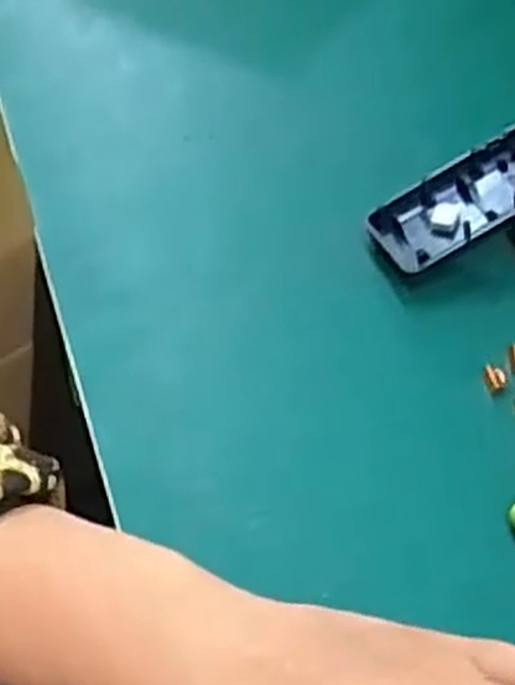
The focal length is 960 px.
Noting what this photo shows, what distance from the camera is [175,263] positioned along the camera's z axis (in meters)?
0.47

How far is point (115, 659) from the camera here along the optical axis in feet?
0.81

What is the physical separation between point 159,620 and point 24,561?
0.04 m

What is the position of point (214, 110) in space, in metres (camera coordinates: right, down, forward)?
(-0.022, -0.116, 0.534)

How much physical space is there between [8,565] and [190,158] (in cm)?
29.0

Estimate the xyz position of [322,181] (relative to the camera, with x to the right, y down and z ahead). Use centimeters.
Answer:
(3.2, -7.6, 50.2)

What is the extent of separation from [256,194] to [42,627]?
288 millimetres

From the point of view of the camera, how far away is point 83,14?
1.897 feet

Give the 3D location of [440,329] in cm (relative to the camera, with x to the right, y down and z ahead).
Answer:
(8.3, -0.4, 44.5)

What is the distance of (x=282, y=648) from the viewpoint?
25.0 cm

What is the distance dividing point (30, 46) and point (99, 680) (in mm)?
418

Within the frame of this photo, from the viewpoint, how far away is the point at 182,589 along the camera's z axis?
0.861 feet

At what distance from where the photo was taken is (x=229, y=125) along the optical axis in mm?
528

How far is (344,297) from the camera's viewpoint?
0.45m

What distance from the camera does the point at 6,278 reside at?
0.48 metres

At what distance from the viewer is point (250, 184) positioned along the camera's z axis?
19.56 inches
